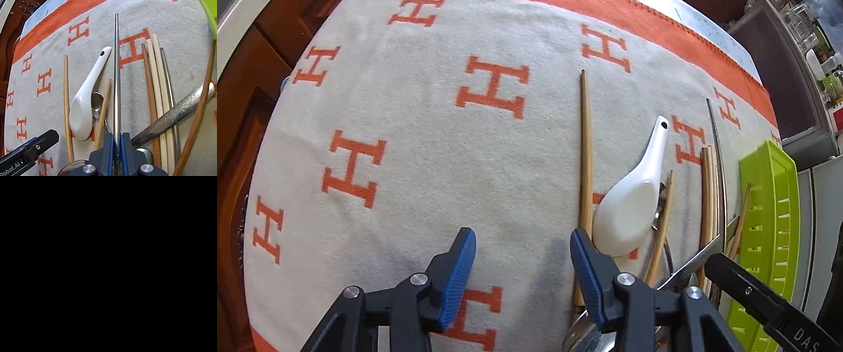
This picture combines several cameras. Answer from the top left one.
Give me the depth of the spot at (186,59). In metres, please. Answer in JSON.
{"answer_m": 0.138}
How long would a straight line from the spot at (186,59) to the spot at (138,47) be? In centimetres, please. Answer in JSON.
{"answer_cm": 5.7}
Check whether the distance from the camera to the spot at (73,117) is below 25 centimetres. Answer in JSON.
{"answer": true}
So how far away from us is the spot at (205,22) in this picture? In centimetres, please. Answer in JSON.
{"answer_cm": 13.3}
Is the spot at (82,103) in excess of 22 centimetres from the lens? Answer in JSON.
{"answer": false}
